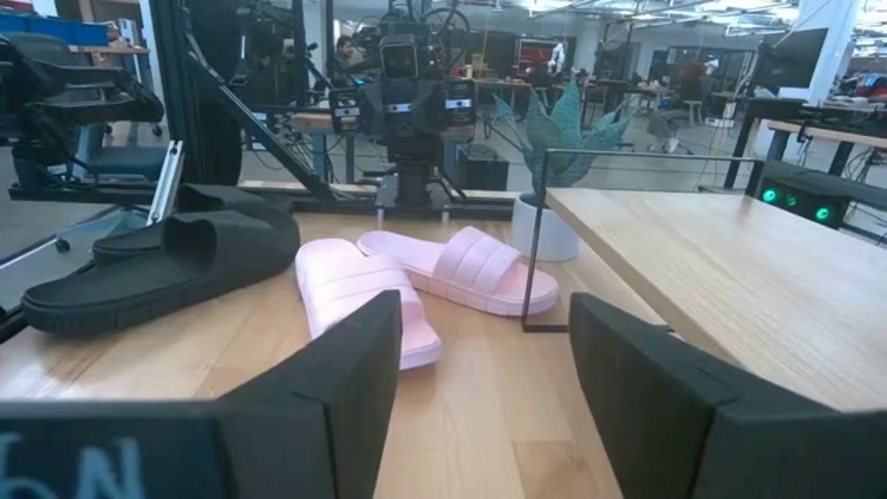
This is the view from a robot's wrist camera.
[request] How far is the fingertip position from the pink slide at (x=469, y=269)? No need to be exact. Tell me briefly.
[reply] 0.37 metres, roughly.
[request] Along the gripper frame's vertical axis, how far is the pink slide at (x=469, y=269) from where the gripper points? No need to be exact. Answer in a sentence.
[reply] You'd move 0.13 metres down.
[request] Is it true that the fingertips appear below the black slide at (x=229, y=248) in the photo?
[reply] Yes.
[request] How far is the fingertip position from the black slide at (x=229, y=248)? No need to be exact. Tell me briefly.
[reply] 0.44 metres, roughly.
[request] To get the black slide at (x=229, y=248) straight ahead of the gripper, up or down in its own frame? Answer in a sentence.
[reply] Shift down.
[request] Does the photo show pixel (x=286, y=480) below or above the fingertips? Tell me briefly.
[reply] Pixel (x=286, y=480) appears below the fingertips in the photo.
